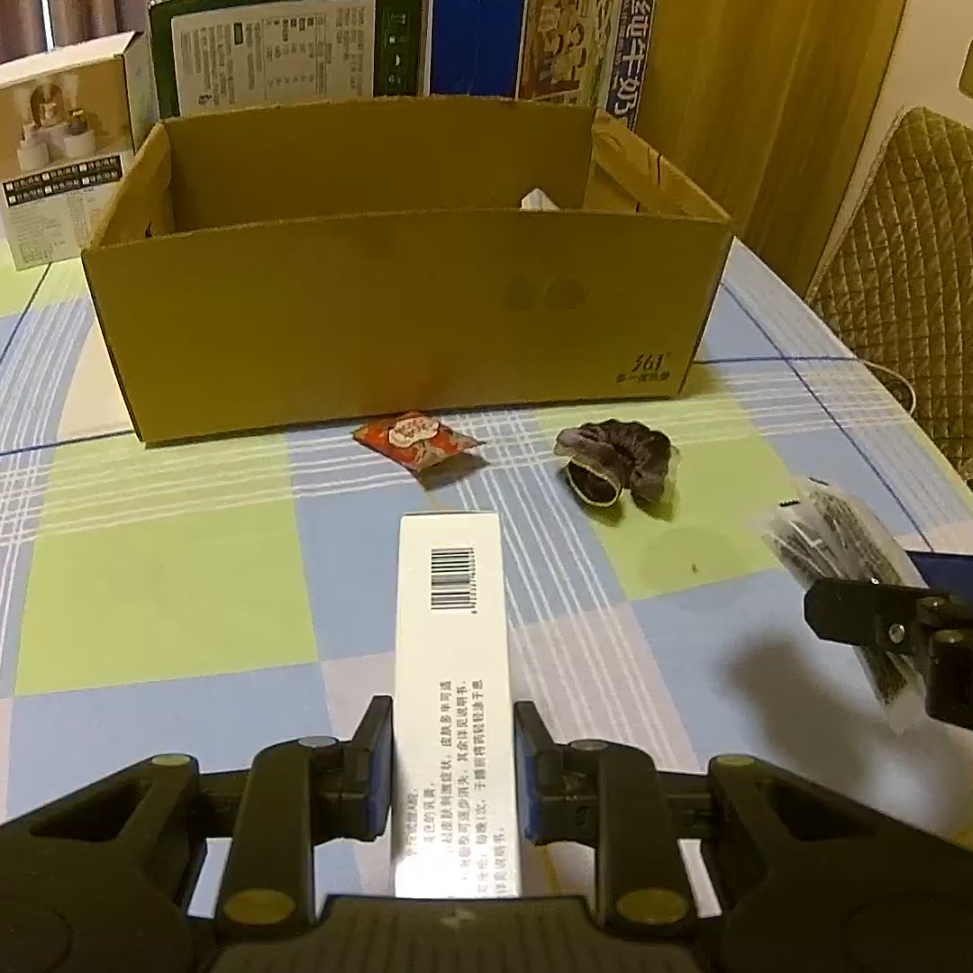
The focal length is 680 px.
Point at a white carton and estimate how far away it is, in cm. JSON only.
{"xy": [457, 814], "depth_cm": 13.0}
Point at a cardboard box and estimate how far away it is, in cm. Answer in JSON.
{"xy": [317, 261], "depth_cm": 29.3}
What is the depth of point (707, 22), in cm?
60.9
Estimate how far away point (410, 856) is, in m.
0.126
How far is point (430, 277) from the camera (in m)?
0.313
